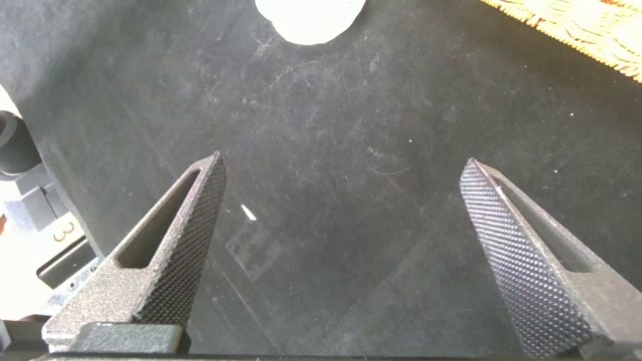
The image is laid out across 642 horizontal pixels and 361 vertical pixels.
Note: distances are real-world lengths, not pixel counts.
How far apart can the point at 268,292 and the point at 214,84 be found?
0.226 metres

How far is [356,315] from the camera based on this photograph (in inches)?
10.48

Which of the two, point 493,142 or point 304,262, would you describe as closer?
point 493,142

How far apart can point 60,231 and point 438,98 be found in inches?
21.71

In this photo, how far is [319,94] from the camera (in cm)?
30.0

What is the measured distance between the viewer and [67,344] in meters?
0.067

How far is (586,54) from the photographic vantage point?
0.712 ft

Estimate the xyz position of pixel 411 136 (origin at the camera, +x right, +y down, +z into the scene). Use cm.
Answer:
(7.5, -3.8, 26.2)

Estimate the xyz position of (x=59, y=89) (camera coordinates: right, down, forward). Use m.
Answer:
(-0.381, -0.139, 0.474)

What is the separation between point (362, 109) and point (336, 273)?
14.2 centimetres

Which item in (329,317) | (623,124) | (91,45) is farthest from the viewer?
(91,45)

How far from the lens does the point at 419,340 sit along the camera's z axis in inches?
9.60

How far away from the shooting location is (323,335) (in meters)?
0.276

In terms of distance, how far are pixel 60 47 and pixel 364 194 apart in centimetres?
52.1

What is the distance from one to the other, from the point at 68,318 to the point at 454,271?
23.2 cm

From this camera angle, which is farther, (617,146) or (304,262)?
(304,262)

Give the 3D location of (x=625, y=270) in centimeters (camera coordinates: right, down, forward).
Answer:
(18.9, 5.3, 19.9)

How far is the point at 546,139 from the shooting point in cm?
22.3

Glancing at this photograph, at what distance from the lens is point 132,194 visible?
0.394m

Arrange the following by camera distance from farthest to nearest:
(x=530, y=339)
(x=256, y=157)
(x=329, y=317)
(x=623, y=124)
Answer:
(x=256, y=157) → (x=329, y=317) → (x=623, y=124) → (x=530, y=339)

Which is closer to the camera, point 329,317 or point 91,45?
point 329,317

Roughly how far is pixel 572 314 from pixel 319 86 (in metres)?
0.265

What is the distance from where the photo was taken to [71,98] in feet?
1.515
